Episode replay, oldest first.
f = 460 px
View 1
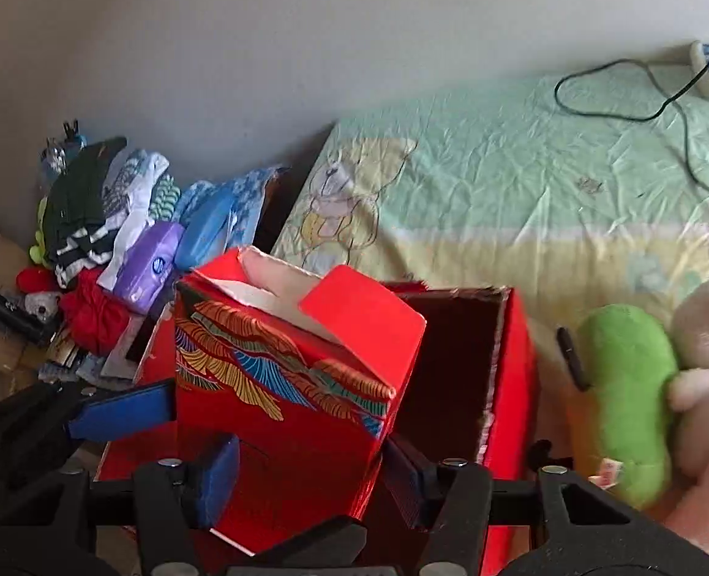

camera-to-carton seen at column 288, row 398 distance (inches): 5
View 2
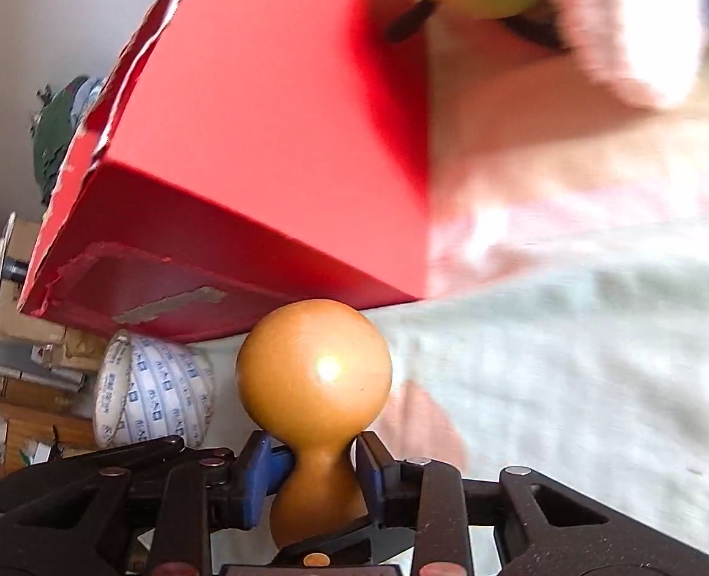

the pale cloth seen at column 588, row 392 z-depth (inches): 5
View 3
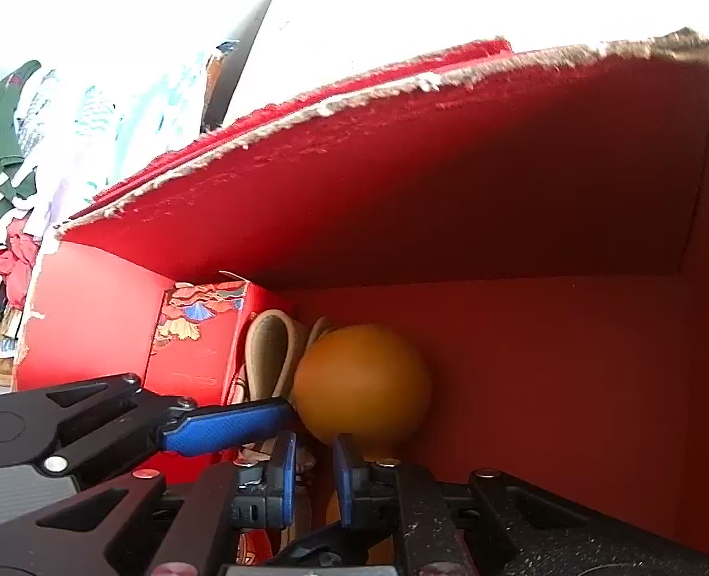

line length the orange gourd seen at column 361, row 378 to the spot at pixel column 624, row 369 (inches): 4
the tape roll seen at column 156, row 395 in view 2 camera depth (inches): 11
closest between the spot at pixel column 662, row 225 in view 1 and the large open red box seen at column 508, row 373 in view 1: large open red box seen at column 508, row 373 in view 1
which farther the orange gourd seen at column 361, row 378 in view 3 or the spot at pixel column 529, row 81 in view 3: orange gourd seen at column 361, row 378 in view 3
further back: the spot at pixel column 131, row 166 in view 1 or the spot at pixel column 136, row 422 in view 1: spot at pixel column 131, row 166 in view 1
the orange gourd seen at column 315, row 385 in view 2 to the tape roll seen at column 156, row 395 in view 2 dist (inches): 8
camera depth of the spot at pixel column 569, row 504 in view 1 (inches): 3
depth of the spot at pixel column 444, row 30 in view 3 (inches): 12
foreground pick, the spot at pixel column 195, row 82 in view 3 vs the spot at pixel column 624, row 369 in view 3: spot at pixel column 624, row 369 in view 3
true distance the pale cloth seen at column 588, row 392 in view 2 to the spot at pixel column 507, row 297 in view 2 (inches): 2
